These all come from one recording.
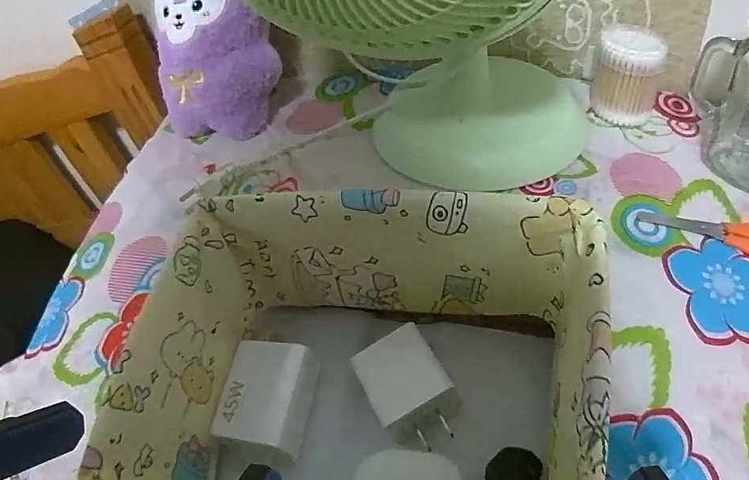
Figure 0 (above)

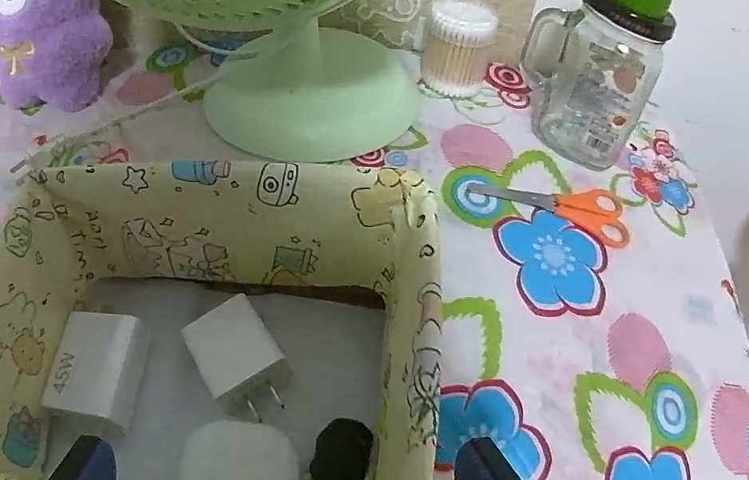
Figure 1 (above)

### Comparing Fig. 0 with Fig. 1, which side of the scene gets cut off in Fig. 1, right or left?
left

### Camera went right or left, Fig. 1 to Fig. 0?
left

